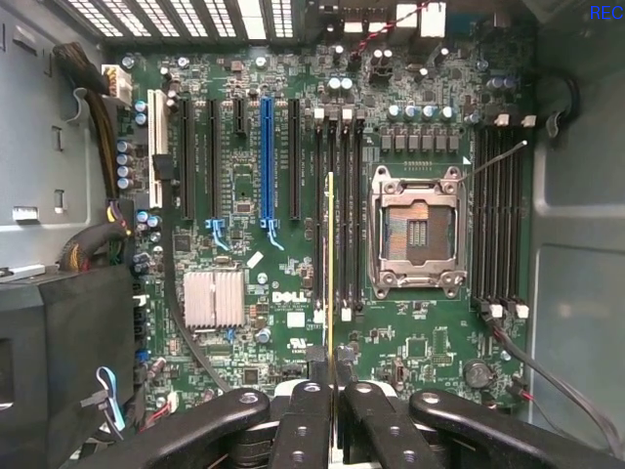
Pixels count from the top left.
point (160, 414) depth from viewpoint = 299 mm
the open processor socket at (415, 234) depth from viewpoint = 299 mm
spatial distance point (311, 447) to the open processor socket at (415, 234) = 240 mm
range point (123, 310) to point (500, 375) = 294 mm
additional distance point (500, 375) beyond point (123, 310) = 50 mm
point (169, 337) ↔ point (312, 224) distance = 145 mm
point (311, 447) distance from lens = 78 mm
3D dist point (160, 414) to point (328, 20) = 326 mm
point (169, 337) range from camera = 303 mm
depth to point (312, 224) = 300 mm
